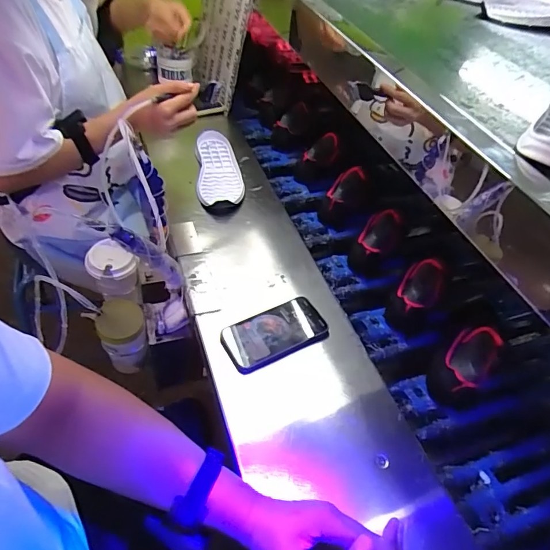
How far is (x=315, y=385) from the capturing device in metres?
1.267

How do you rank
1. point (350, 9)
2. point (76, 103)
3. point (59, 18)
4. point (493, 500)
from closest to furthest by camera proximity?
point (493, 500) → point (59, 18) → point (76, 103) → point (350, 9)

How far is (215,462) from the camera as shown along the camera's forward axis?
46.9 centimetres

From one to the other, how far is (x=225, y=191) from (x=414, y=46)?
0.682 metres

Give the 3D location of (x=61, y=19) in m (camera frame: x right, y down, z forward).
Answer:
(-0.360, -0.431, 0.717)

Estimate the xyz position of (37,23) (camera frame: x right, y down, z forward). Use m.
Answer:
(-0.355, -0.376, 0.637)

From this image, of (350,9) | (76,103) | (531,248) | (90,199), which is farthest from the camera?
(531,248)

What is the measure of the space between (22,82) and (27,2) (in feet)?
0.401

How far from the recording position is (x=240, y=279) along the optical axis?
760 millimetres

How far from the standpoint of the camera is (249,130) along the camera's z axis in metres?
1.240

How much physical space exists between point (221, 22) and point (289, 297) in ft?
2.944

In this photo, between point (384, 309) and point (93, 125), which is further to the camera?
point (384, 309)

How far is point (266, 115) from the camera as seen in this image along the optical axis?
1.287m

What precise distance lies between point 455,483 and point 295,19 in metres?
0.917

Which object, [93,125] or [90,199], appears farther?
[90,199]

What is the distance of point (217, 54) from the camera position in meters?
1.240

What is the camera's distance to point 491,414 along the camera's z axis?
67.9 centimetres

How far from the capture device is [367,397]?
0.643 metres

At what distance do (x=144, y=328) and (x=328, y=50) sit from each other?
756 millimetres

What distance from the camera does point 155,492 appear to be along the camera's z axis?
43.8cm

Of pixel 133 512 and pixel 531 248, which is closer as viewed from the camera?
pixel 133 512

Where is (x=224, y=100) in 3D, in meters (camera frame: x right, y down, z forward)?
(-0.139, -0.483, 1.178)

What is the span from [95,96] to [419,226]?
773 mm
